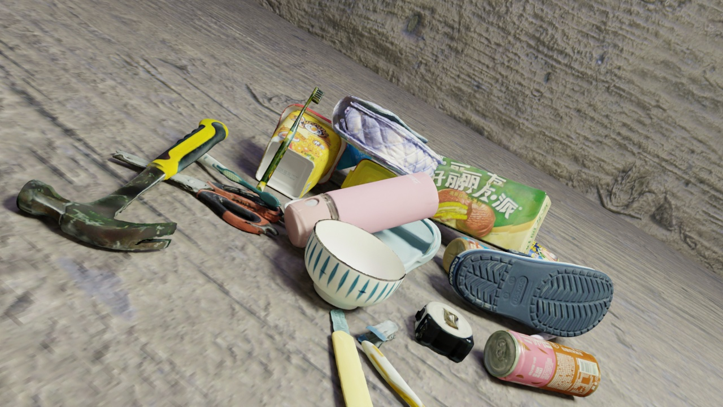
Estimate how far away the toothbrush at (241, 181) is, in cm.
70.0
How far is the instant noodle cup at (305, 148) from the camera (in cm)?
80.5
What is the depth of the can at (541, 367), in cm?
63.4
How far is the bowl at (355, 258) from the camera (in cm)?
58.9
